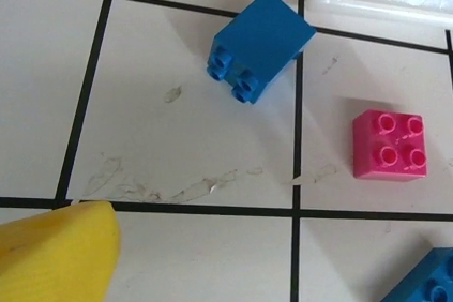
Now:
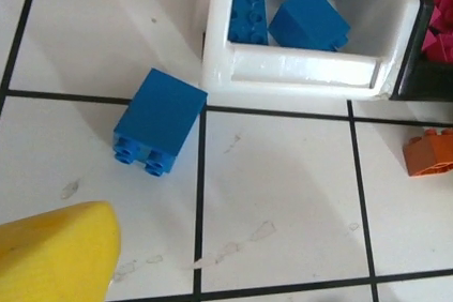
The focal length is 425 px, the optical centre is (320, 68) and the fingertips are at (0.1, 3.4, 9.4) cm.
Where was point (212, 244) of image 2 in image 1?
[311, 163]
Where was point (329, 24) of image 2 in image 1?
out of view
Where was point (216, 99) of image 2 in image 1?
[317, 18]
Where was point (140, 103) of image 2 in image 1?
[245, 16]
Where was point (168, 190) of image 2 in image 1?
[266, 106]
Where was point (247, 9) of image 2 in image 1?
out of view
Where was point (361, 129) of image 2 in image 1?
out of view
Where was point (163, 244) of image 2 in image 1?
[262, 158]
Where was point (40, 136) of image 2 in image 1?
[144, 40]
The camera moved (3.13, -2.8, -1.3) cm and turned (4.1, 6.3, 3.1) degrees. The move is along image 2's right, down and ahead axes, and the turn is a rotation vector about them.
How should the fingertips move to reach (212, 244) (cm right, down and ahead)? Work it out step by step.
Same point in image 1: (311, 163)
Lens distortion: small
Corrected for the turn = (311, 163) rotated by (-4.1, -6.3, -3.1) degrees = (269, 198)
Parallax in x = 269 - 212 = 57 px
Pixels from centre = 269 - 320 = -51 px
Depth = (focal length · move right - pixels from centre · move ahead) / parallax = (425 · 3.13 - (-51) · (-1.3)) / 57 = (1330.25 - 66.3) / 57 = 1263.95 / 57 = 22.2 cm
Right of the camera = (x - centre x) · depth / focal length = (212 - 320) · 22.2 / 425 = -5.6 cm
Down from the camera = (y - centre y) · depth / focal length = (244 - 68) · 22.2 / 425 = 9.2 cm
From the fingertips = (right, down, depth) - fingertips = (-5.6, 9.2, 22.2) - (0.1, 3.4, 9.4) = (-5.7, 5.8, 12.8) cm
If I closed now, would that point be between the fingertips? no
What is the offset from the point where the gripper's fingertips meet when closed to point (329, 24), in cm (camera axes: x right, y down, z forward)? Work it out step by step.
Same point in image 1: out of view, so can't triangulate
Estimated depth ≈ 27.6 cm
Right of the camera = (x - centre x) · depth / focal length = (329 - 320) · 27.6 / 425 = 0.6 cm
Down from the camera = (y - centre y) · depth / focal length = (24 - 68) · 27.6 / 425 = -2.9 cm
From the fingertips = (right, down, depth) - fingertips = (0.6, -2.9, 27.6) - (0.1, 3.4, 9.4) = (0.5, -6.3, 18.2) cm
If I closed now, would that point be between the fingertips? no
